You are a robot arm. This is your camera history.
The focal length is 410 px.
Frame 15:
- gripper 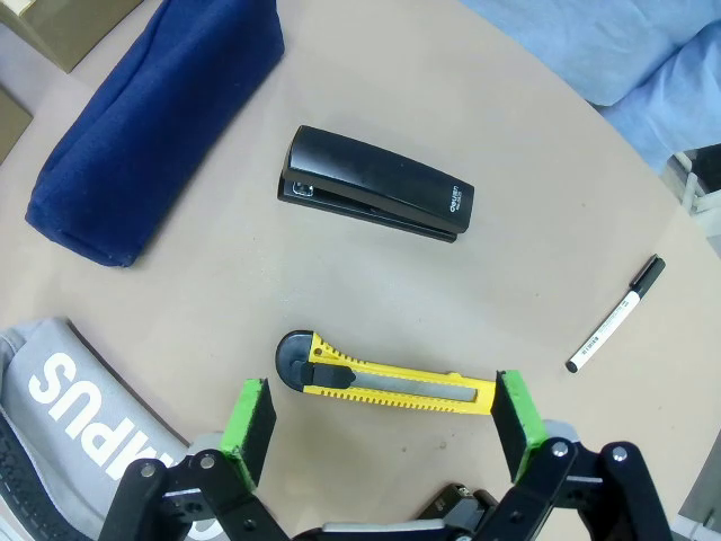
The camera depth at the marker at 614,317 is 27.6 centimetres.
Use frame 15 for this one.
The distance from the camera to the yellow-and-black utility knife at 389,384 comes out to 25.0 centimetres.
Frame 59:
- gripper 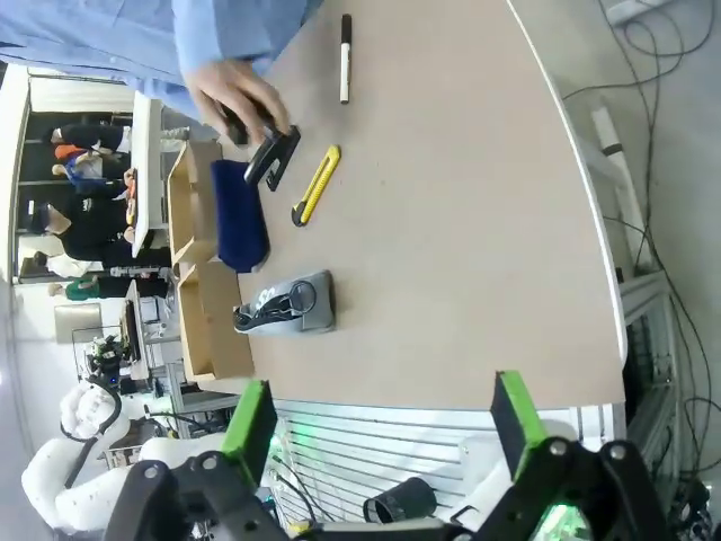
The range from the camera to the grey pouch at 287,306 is 52.4 centimetres.
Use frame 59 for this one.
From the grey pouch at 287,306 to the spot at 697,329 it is 107.7 centimetres.
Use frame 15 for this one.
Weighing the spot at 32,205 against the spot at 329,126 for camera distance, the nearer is the spot at 32,205.
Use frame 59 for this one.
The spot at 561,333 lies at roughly 31.2 centimetres from the camera.
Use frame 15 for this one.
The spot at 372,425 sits 24.7 centimetres from the camera.
